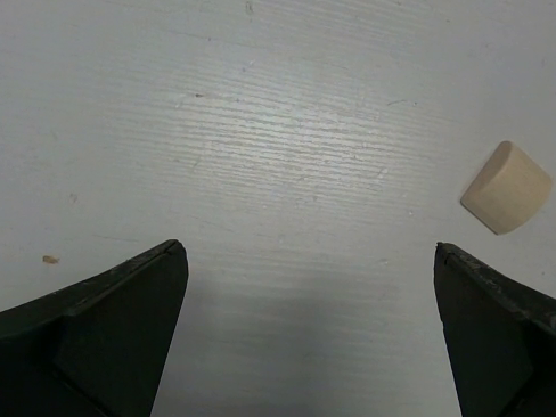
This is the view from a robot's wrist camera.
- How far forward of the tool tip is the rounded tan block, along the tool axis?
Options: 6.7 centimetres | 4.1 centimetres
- 6.7 centimetres
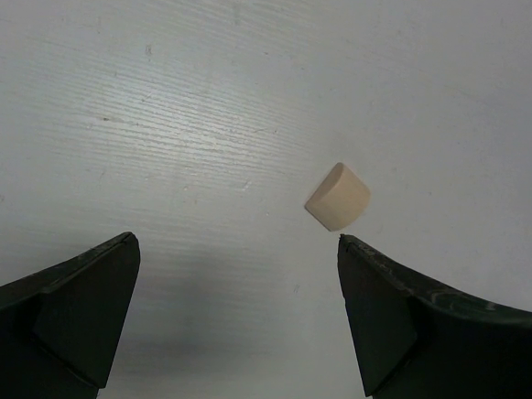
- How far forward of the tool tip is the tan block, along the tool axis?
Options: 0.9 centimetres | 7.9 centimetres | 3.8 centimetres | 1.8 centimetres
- 7.9 centimetres
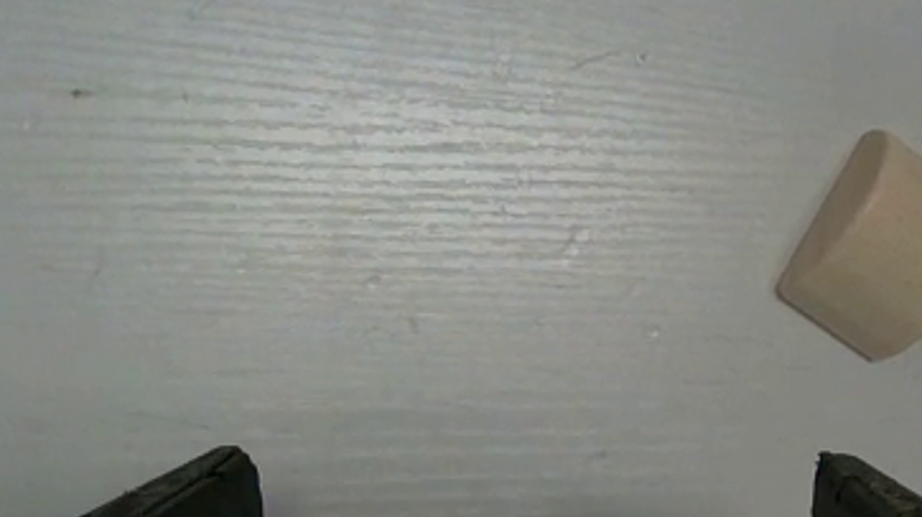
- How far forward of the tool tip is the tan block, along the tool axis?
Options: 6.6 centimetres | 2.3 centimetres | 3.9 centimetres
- 6.6 centimetres
